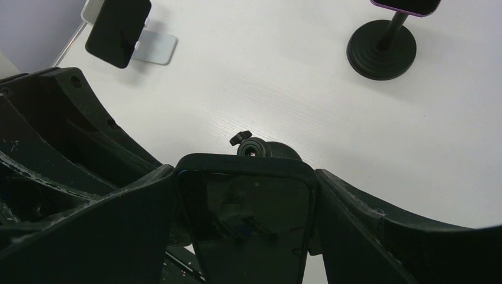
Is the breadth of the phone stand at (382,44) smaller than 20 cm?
yes
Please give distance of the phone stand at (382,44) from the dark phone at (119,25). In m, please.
Looks like 0.455 m.
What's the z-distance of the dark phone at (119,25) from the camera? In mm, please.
About 448 mm from the camera.
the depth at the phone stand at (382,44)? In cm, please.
Somewhere near 42.0 cm.
